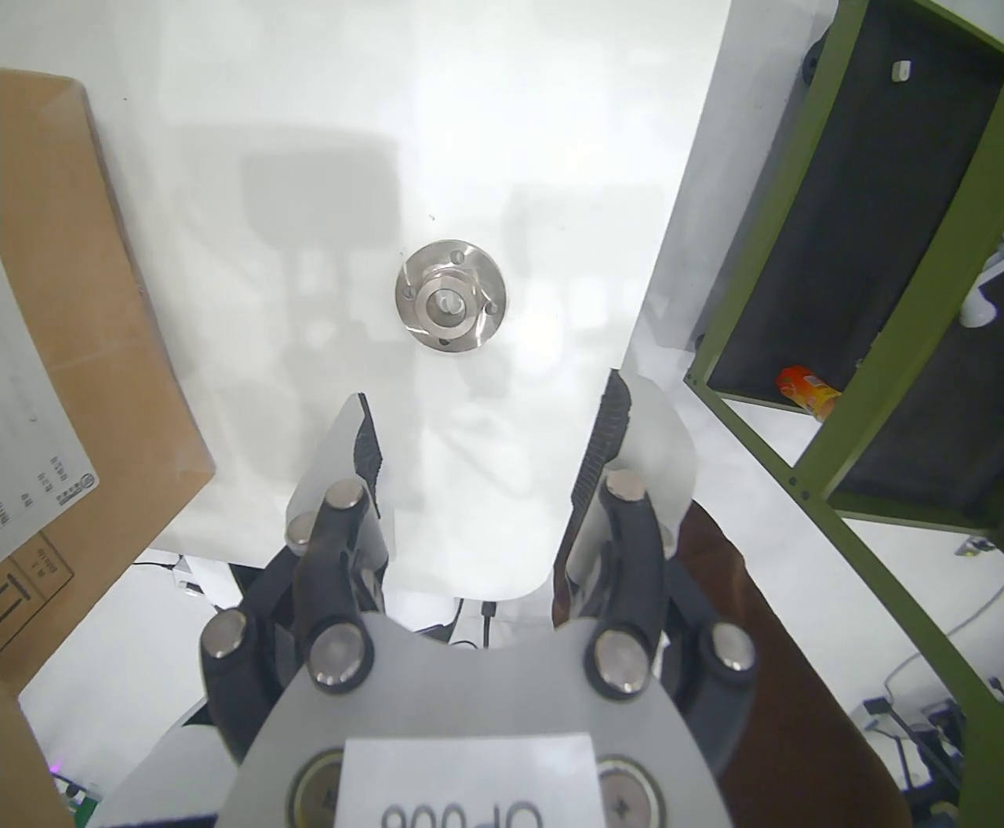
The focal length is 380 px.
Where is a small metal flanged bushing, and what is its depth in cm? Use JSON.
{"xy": [451, 288], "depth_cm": 18.0}
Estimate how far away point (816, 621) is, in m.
1.28
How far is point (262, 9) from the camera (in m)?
0.14
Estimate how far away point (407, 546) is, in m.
0.29
